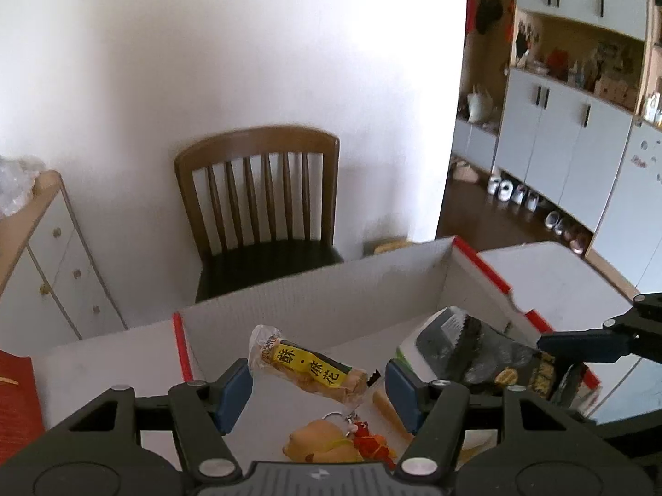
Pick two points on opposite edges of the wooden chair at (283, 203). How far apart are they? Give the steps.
True span ≈ 43.1 cm
Endpoints: (188, 220), (336, 195)
Apparent span = √((336 − 188)² + (220 − 195)²) = 150 px
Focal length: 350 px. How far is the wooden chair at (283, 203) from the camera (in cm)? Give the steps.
Depth = focal length × true span / apparent span = 350 × 43.1 / 150 = 100.6 cm
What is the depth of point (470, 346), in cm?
16.8
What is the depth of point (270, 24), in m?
0.691
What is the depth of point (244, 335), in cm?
29.7
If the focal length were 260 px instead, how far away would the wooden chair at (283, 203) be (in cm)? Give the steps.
Depth = focal length × true span / apparent span = 260 × 43.1 / 150 = 74.7 cm
